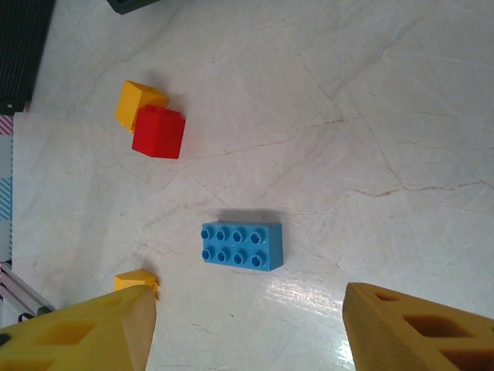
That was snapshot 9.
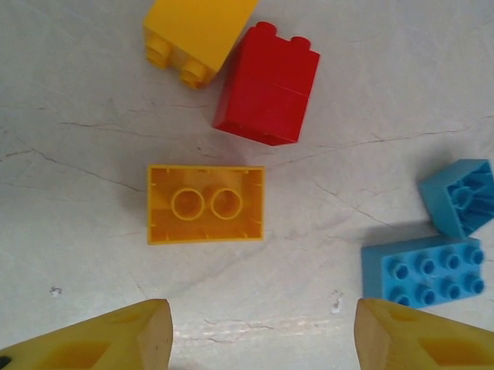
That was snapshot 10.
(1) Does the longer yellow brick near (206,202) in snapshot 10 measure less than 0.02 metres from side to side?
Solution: no
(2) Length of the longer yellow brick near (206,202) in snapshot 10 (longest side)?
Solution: approximately 0.047 metres
